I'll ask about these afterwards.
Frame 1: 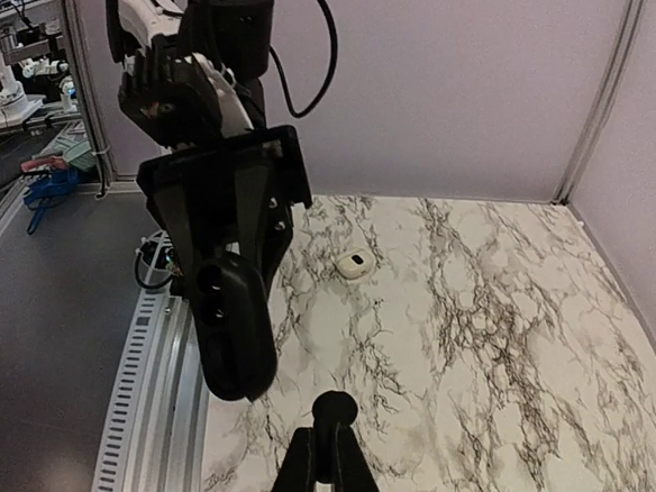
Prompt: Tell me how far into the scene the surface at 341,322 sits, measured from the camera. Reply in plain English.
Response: Around 51.3 cm.

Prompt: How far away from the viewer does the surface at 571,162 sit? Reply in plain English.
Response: The depth is 75.4 cm.

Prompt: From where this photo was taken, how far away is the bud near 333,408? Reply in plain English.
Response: The bud near 333,408 sits about 9.5 cm away.

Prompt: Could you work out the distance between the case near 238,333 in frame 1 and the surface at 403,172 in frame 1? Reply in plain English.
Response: approx 66.3 cm

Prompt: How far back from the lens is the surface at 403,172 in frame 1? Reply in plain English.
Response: Somewhere near 76.2 cm.

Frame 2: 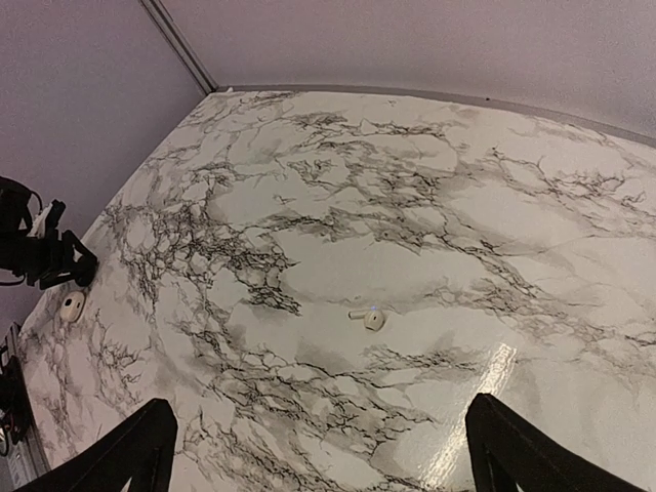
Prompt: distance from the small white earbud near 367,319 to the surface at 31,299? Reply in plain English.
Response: That's roughly 75.2 cm.

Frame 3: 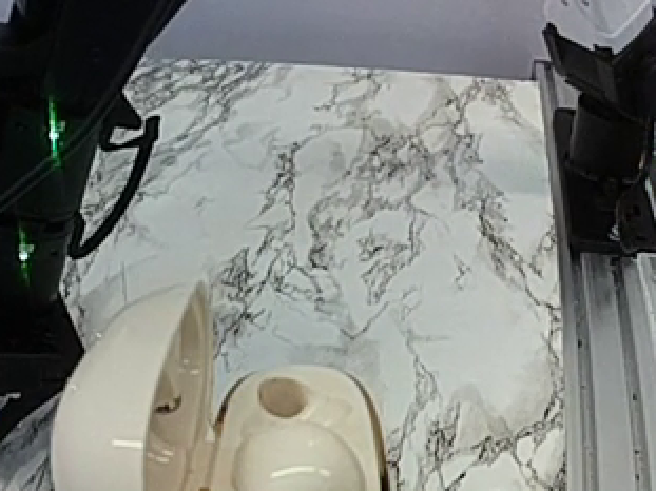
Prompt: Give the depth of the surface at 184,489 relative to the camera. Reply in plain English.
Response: Looks like 8.2 cm.

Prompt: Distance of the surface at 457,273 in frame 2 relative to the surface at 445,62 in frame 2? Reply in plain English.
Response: I'd say 29.1 cm.

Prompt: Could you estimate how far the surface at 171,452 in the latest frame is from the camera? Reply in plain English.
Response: Approximately 8.2 cm.

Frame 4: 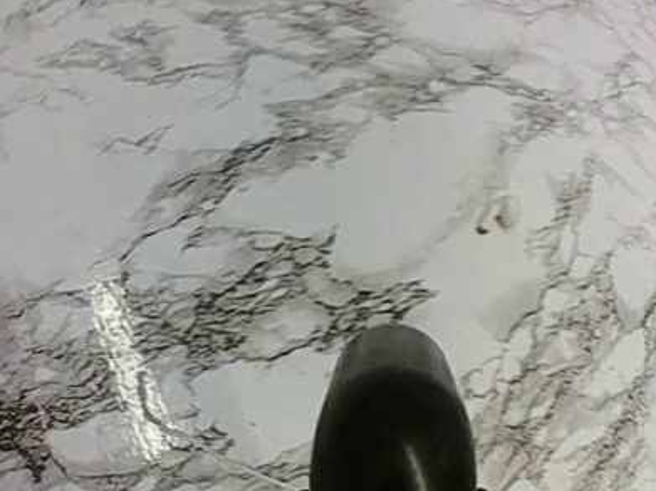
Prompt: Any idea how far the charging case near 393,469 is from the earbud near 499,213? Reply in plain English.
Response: That's roughly 25.7 cm.

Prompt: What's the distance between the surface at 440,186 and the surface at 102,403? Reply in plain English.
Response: About 20.1 cm.

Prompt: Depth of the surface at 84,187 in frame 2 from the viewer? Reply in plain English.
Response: 64.1 cm or so.

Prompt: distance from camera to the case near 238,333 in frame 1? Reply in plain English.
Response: About 15.5 cm from the camera.

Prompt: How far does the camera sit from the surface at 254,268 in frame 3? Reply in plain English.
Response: Estimated at 47.3 cm.

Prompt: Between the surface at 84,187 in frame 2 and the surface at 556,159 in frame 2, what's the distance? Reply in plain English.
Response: About 82.4 cm, straight-line.

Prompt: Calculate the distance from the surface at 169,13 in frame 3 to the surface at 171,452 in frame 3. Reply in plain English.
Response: Just about 21.3 cm.

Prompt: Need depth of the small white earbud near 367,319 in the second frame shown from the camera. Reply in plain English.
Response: Around 28.3 cm.

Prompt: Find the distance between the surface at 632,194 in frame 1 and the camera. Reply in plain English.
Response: Somewhere near 59.3 cm.

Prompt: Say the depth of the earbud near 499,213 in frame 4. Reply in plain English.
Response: Looks like 30.7 cm.

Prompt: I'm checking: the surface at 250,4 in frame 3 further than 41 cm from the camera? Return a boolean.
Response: True

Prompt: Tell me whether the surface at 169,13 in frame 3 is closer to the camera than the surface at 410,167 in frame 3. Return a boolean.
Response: True

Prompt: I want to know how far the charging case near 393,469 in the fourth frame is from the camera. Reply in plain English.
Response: About 7.1 cm.

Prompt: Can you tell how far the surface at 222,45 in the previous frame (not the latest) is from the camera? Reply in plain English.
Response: That's 78.7 cm.

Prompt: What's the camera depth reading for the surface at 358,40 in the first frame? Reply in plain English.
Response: Close to 58.0 cm.

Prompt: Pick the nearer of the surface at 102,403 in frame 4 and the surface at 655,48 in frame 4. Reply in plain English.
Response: The surface at 102,403 in frame 4, I think.

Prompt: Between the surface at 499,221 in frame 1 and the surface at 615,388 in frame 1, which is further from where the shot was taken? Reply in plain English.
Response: The surface at 499,221 in frame 1, by depth.

